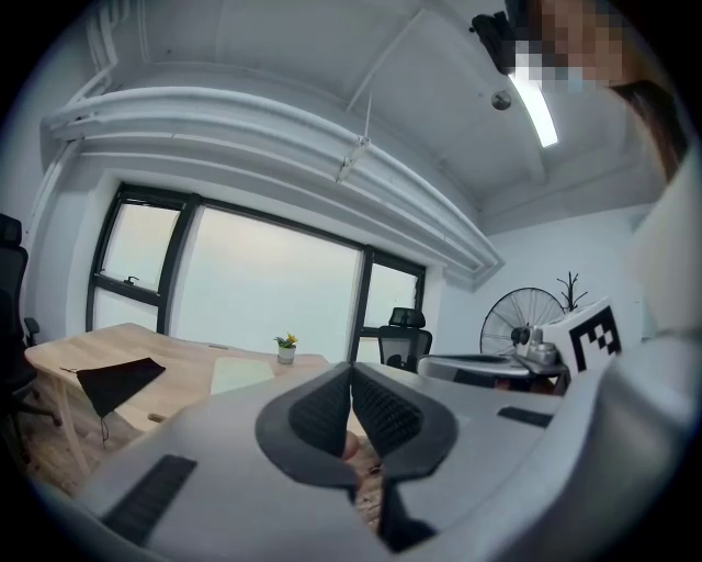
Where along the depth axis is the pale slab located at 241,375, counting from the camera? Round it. ~0.52m
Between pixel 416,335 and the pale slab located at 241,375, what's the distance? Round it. ~1.37m
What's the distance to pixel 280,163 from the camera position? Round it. ~1.00m
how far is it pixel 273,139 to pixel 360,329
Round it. ~1.67m
